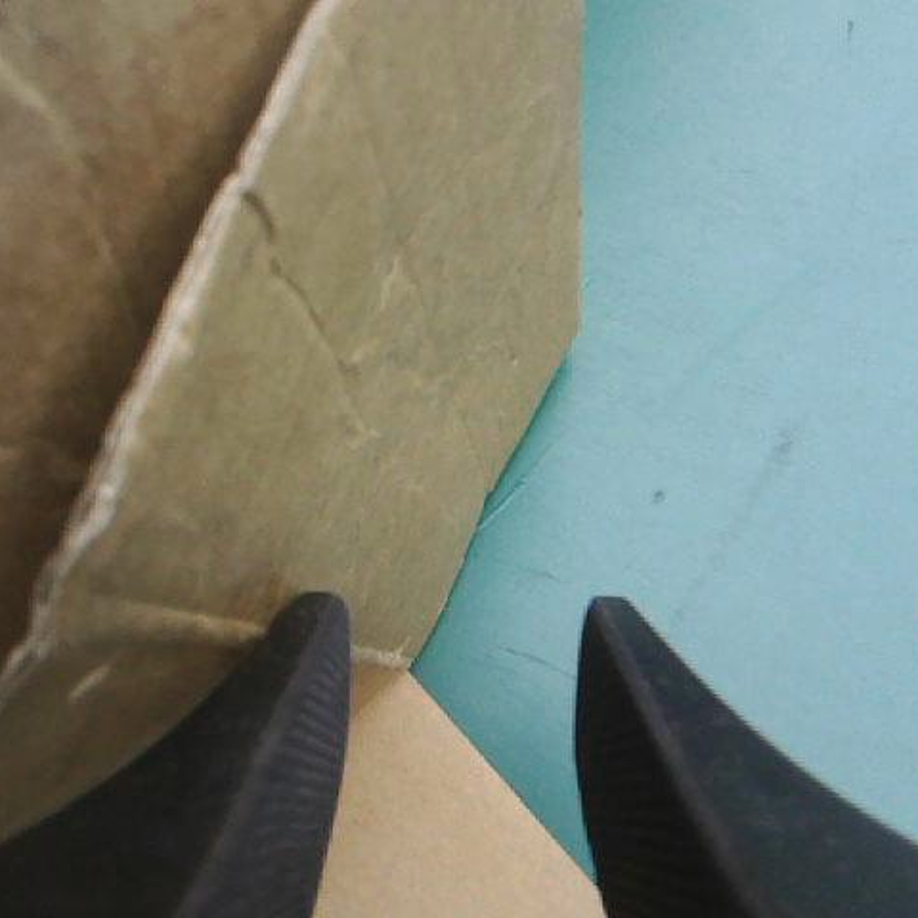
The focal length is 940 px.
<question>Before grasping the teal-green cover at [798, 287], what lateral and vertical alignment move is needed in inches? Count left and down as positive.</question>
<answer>(-3.8, -0.5)</answer>
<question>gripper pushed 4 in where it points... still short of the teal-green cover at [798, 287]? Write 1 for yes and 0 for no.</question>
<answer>1</answer>
